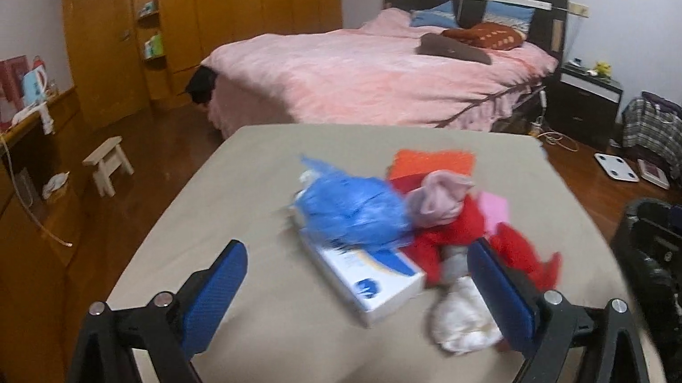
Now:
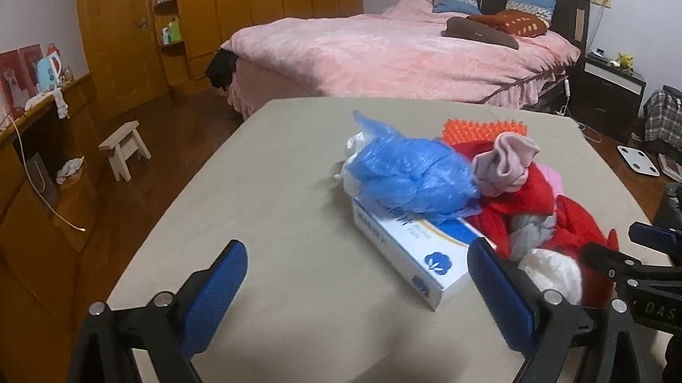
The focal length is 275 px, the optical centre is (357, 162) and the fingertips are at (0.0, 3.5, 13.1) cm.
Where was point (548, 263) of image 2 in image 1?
[471, 291]
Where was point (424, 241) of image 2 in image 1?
[357, 269]
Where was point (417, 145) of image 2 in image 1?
[353, 184]
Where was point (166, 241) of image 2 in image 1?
[149, 262]
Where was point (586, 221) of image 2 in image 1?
[523, 247]
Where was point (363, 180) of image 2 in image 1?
[307, 215]
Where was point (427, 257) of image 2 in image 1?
[358, 282]
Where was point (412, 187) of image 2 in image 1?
[345, 223]
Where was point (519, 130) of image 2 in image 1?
[462, 162]
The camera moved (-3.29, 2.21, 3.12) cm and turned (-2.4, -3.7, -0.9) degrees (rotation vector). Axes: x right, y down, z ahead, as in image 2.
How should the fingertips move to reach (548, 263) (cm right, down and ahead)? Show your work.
Match in image 1: (471, 291)
Lens distortion: too large to triangulate
Estimated depth ≈ 13.7 cm
Right of the camera ≈ 12.4 cm
Down from the camera ≈ 6.5 cm
From the fingertips = (right, down, depth) - fingertips = (12.4, 6.5, 13.7) - (0.0, 3.5, 13.1) = (12.4, 3.0, 0.6) cm
Is that point where the fingertips would close? no
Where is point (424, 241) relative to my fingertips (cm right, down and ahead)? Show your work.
Match in image 1: (357, 269)
Lens distortion: too large to triangulate
Estimated depth ≈ 17.6 cm
Right of the camera ≈ 4.6 cm
Down from the camera ≈ 5.4 cm
From the fingertips = (right, down, depth) - fingertips = (4.6, 5.4, 17.6) - (0.0, 3.5, 13.1) = (4.6, 1.9, 4.5) cm
Is that point where the fingertips would close? no
